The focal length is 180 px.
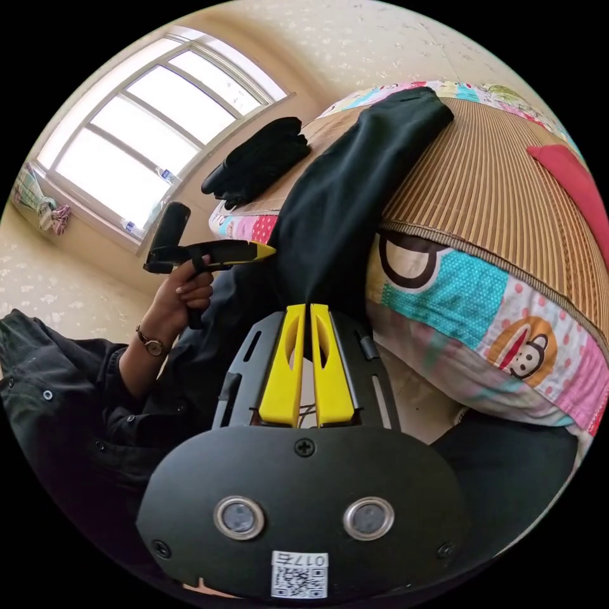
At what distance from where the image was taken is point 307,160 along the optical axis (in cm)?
38.2

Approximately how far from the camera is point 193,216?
3.334 feet

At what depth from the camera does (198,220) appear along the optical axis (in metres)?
1.048

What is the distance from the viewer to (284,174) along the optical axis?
42.5 cm

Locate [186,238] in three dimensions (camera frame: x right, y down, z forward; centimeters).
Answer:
(-85.4, -52.8, 106.6)

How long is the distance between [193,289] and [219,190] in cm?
42.5

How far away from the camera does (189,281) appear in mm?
218

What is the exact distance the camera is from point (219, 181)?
1.307 feet

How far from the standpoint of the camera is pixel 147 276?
1.017 meters

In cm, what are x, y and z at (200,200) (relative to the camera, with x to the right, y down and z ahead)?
(-72.6, -78.1, 97.9)

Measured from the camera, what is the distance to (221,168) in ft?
1.208

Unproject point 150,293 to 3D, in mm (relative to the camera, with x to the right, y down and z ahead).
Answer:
(-1202, -143, 1082)

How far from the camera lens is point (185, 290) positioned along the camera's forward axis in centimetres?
21.6
